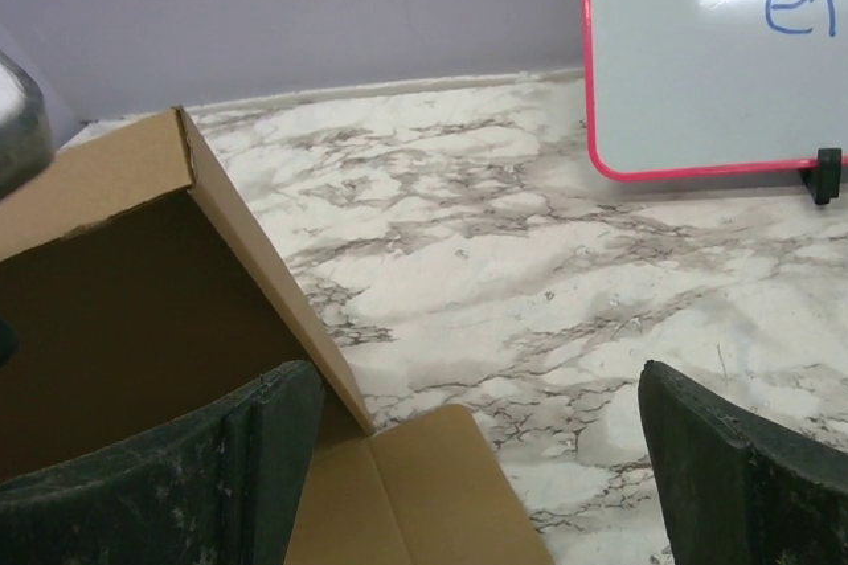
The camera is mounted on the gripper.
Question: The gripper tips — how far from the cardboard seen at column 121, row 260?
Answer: about 16.8 cm

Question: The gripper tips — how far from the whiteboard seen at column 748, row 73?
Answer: about 32.5 cm

